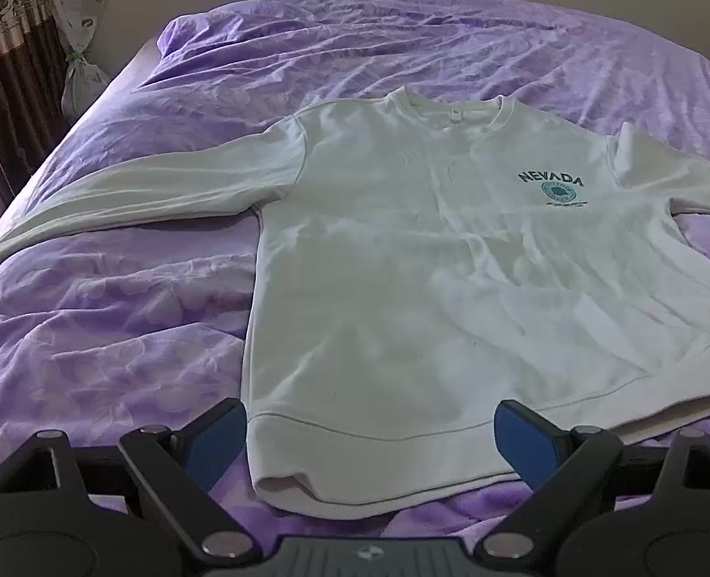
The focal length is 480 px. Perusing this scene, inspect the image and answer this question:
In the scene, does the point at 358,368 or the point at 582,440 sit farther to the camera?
the point at 358,368

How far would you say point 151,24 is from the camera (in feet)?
5.84

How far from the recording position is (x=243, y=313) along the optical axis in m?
0.35

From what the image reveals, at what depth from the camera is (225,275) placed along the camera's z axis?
0.37m

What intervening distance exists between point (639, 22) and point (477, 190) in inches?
82.31

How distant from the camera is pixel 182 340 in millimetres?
320

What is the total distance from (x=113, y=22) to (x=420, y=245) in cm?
210.6

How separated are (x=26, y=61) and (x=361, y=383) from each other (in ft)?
5.94

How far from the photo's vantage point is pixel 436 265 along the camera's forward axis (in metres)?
0.42

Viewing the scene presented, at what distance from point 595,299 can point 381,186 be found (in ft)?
0.84

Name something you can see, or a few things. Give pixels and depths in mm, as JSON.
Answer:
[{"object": "sweatshirt", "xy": [451, 274], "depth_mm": 420}]

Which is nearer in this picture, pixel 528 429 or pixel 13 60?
pixel 528 429

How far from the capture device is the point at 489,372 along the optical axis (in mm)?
341

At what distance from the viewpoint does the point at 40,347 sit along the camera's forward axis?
30.2 centimetres

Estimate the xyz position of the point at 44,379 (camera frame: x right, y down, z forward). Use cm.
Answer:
(-22.2, 6.4, 28.4)

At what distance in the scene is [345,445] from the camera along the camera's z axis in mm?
274

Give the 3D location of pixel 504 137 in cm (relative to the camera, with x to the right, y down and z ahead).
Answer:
(21.0, -21.4, 63.1)

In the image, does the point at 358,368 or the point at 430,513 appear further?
the point at 358,368
